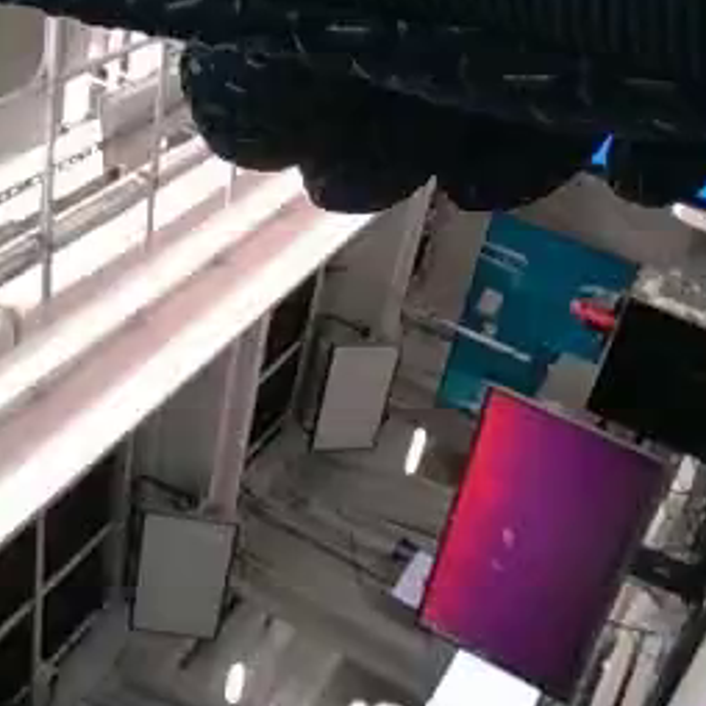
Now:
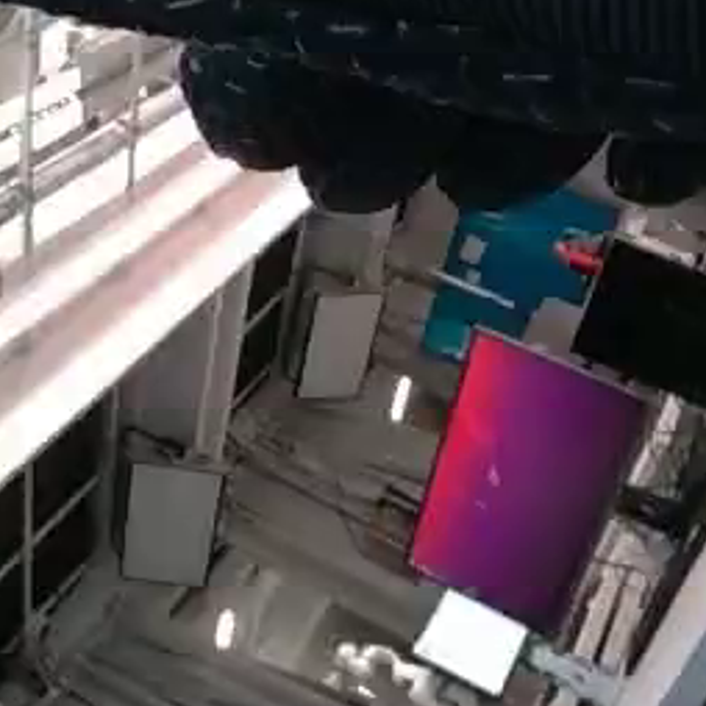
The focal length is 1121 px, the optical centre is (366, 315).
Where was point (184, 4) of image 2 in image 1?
on the gripper
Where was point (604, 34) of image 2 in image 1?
on the gripper
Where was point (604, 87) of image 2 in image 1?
on the gripper
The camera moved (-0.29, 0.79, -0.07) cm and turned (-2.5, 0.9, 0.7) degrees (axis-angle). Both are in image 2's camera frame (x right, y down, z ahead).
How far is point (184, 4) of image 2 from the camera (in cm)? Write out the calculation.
In image 1: it moves with the camera, so can't triangulate
Estimated depth ≈ 7.5 cm
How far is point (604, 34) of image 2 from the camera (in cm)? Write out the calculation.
In image 1: it moves with the camera, so can't triangulate
Estimated depth ≈ 6.4 cm
